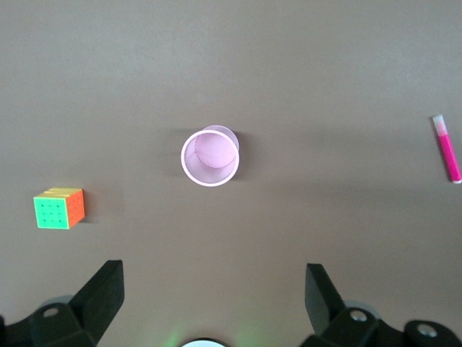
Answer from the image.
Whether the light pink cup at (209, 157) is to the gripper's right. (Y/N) N.
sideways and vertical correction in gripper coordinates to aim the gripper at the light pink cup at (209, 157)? Left: 3.5 cm and up: 4.0 cm.
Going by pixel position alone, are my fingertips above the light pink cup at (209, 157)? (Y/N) N.
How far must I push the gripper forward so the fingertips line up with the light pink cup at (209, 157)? Approximately 41.4 cm.
